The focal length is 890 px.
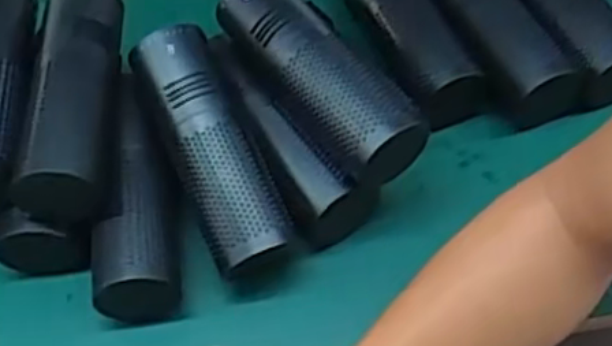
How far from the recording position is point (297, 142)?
1.889 ft

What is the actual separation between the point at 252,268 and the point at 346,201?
76 millimetres

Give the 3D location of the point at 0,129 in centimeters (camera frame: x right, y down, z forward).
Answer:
(-18.5, -2.6, 53.2)

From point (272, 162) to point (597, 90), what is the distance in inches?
9.21

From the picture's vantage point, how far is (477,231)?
20.39 inches

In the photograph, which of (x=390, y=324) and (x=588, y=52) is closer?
(x=390, y=324)

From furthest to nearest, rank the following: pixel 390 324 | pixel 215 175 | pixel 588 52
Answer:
1. pixel 588 52
2. pixel 215 175
3. pixel 390 324

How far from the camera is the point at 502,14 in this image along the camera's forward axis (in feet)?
2.096

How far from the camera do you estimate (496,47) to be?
619 millimetres

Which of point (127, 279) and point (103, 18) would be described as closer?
point (127, 279)

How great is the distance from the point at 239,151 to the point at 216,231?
0.169 feet

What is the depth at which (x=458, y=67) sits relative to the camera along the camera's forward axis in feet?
2.005

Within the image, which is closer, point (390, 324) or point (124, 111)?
point (390, 324)

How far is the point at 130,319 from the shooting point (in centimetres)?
55.9

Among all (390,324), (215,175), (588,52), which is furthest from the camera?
(588,52)

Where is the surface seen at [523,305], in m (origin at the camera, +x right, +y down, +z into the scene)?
(0.121, 0.074, 0.505)

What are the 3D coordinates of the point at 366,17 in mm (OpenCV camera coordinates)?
(44, -114, 647)

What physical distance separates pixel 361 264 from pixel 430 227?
5.5 centimetres

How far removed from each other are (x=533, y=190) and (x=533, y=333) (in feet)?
0.263

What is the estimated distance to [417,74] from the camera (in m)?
0.612

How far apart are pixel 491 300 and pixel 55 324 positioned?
0.886 feet

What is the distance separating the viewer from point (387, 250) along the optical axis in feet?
1.981

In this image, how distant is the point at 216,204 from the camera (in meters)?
0.548
